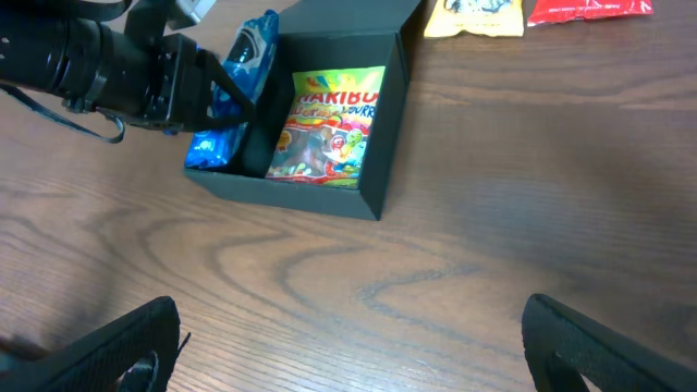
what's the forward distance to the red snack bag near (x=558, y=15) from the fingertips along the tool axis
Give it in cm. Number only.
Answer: 36.4
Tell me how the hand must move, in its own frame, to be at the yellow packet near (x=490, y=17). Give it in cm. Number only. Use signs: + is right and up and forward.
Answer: (16.7, 8.9, 38.8)
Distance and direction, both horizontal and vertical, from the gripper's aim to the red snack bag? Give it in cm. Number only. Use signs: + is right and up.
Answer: (23.3, 9.0)
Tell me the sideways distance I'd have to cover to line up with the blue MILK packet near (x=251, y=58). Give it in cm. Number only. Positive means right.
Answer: -9.6
